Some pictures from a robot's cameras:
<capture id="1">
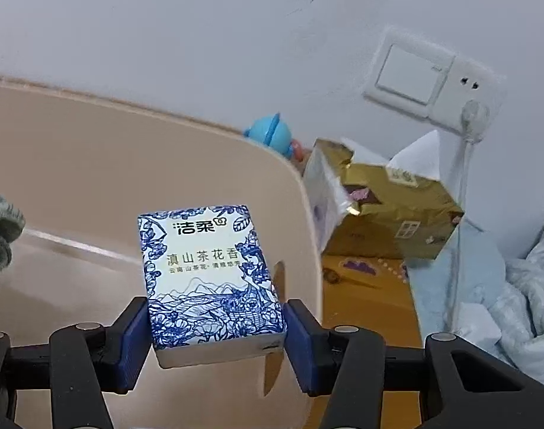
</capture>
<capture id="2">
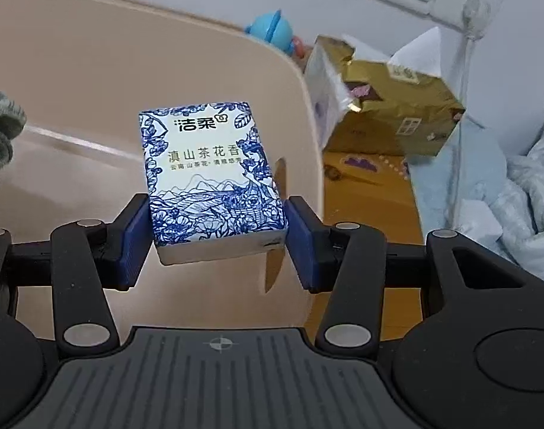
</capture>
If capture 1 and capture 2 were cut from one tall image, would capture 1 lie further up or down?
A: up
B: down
A
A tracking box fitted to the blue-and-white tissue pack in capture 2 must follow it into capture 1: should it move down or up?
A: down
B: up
A
